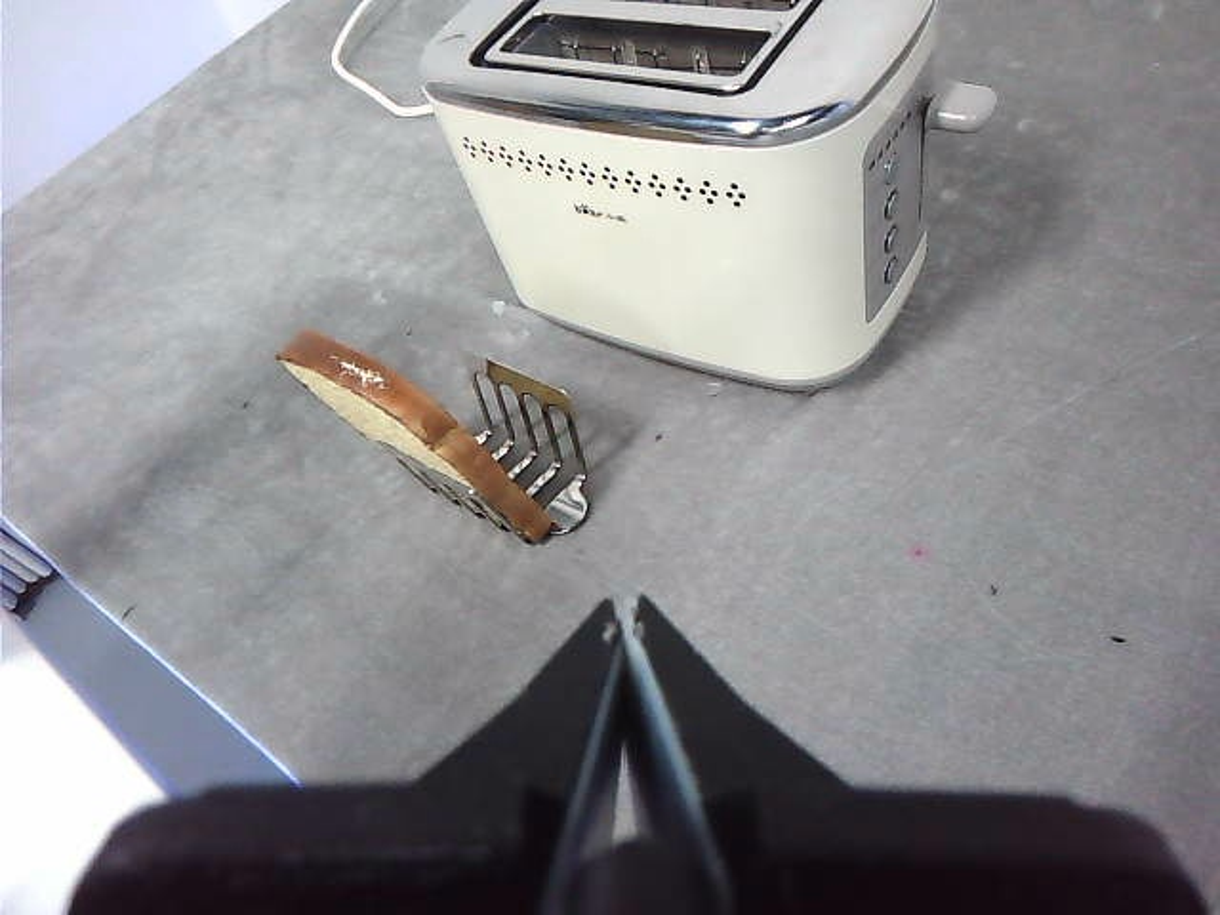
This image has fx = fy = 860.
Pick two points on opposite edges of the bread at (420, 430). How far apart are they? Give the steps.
Real size ≈ 15.6 cm
Opposite edges: (289, 343), (548, 515)
Size in the image = sqrt((548 - 289)^2 + (515 - 343)^2) = 311 px
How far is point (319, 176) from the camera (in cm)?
74.8
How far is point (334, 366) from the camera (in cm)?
37.5
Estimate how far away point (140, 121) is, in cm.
89.4
